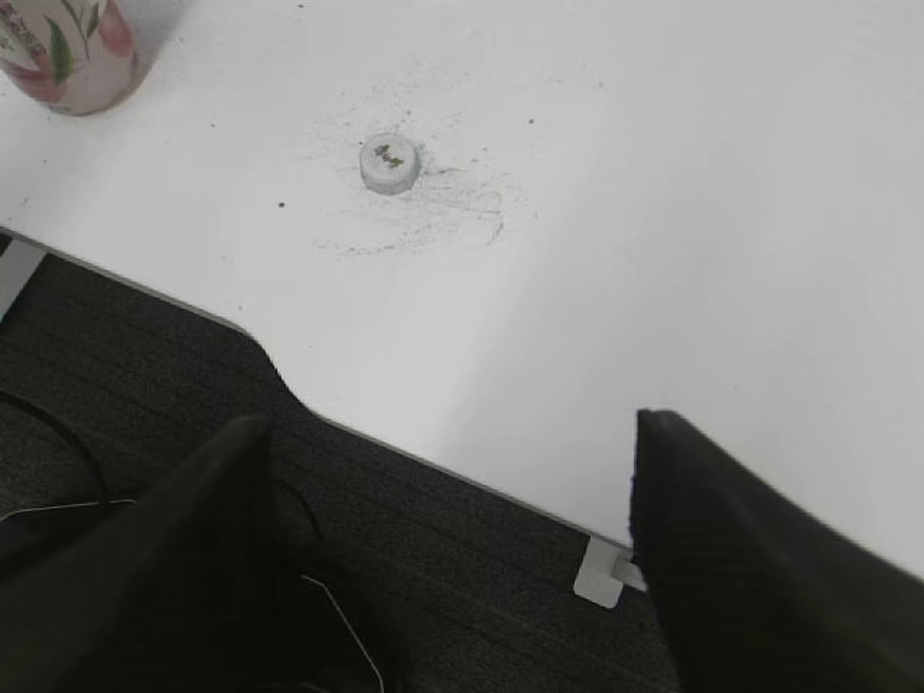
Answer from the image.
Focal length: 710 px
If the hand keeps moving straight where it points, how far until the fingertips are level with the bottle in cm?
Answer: Roughly 26.5cm
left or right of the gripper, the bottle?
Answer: Left
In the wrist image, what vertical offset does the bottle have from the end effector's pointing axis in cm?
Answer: 5.0cm up
